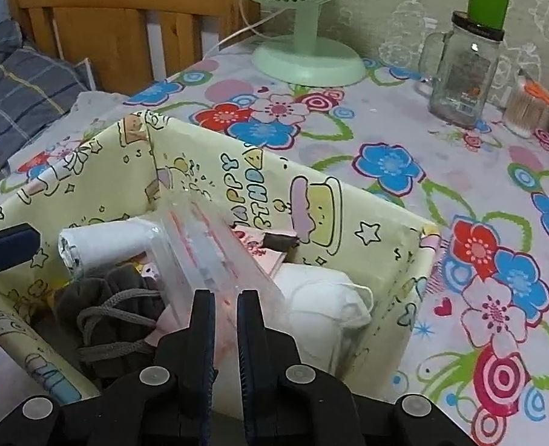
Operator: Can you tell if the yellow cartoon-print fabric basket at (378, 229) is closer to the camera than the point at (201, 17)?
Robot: yes
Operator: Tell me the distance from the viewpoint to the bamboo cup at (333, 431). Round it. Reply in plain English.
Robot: I can't find the bamboo cup in this picture.
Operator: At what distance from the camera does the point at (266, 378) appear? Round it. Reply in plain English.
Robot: Depth: 3 inches.
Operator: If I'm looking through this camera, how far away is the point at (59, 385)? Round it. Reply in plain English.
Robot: The camera is 4 inches from the point at (59, 385).
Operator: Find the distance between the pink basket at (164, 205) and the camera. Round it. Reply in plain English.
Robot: I don't see the pink basket anywhere in the frame.
